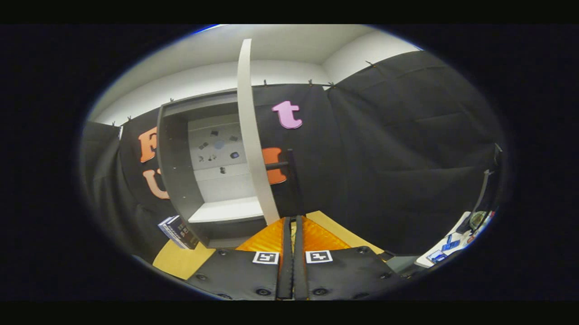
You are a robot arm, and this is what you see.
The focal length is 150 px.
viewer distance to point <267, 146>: 43.0in
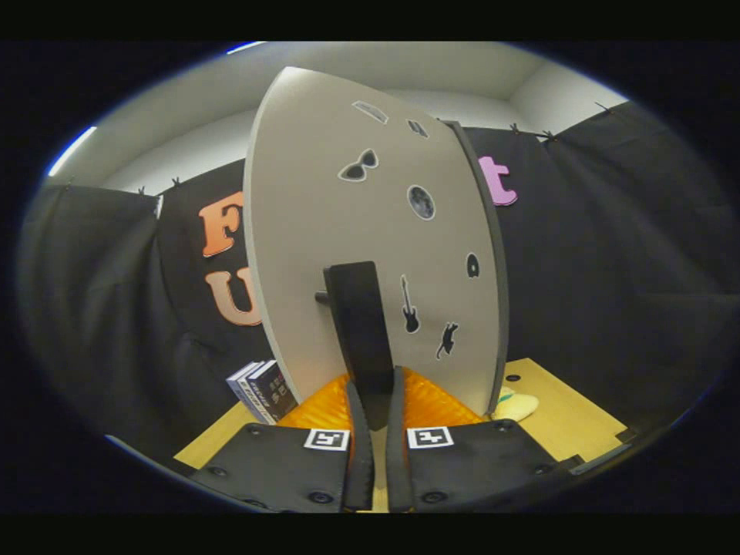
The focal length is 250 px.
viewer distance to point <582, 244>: 34.0in
